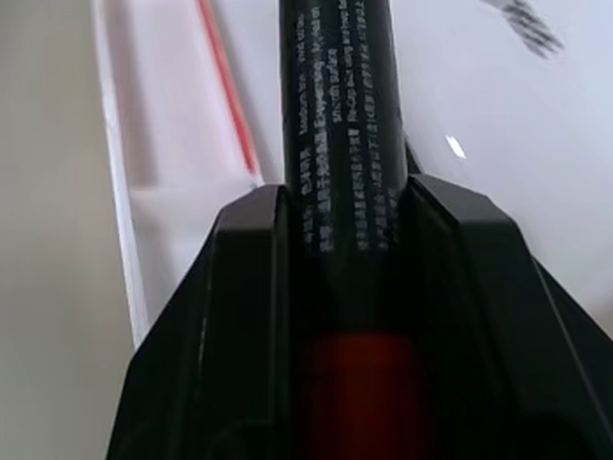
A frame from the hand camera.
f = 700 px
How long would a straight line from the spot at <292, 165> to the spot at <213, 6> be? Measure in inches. 8 inches
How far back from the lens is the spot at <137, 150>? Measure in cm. 23 centimetres
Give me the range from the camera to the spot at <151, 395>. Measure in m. 0.06 metres
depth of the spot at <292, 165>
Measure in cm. 9 centimetres
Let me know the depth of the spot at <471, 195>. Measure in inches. 3 inches
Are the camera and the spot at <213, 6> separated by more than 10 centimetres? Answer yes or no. Yes
